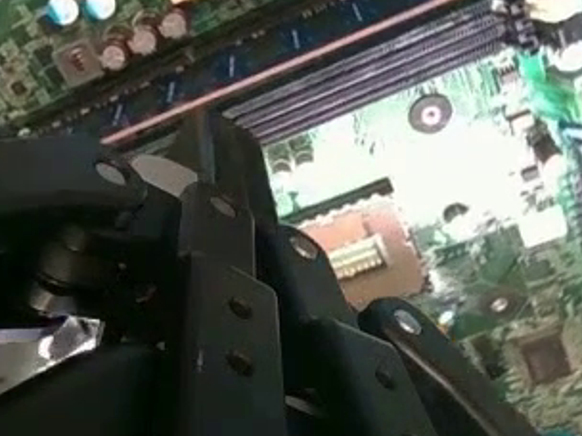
[request] How far back from the lens is the ram at (362,20)?
(A) 7 in
(B) 4 in
[reply] A
[request] How far back from the lens is the surface at (326,391)?
(A) 4 in
(B) 8 in
[reply] A
[request] How far back from the lens is the surface at (77,326)?
(A) 8 in
(B) 2 in
(C) 17 in
(D) 4 in
[reply] D
